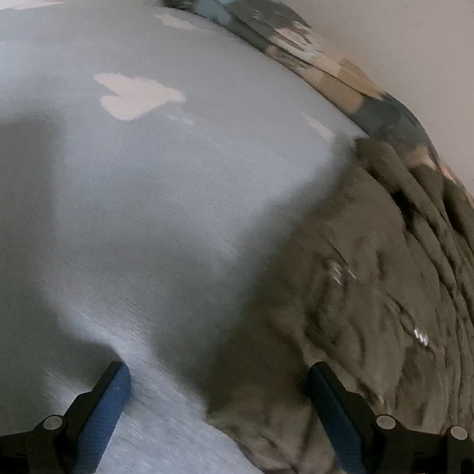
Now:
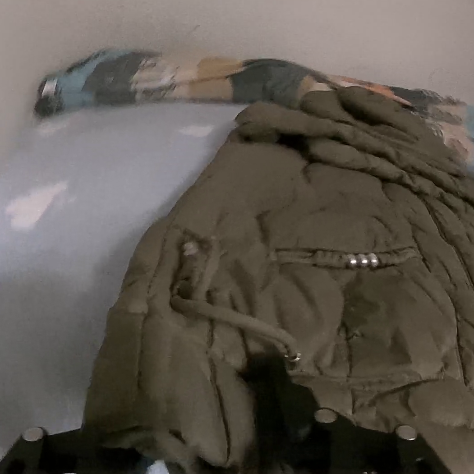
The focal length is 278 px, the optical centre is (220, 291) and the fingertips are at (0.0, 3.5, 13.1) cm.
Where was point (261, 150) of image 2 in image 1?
[383, 194]
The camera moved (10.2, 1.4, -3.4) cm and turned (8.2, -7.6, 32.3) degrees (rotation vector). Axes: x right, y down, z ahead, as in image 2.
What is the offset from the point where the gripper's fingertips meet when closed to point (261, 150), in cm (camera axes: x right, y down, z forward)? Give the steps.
Match in image 1: (383, 194)
Lens distortion: too large to triangulate
Estimated depth ≈ 27.6 cm
Right of the camera ≈ 4.5 cm
Down from the camera ≈ -15.5 cm
Offset = (right, down, depth) - fingertips = (4.5, -15.5, 27.6) - (0.0, 3.5, 13.1) = (4.5, -19.0, 14.5) cm
If I closed now, would that point be between the fingertips? no
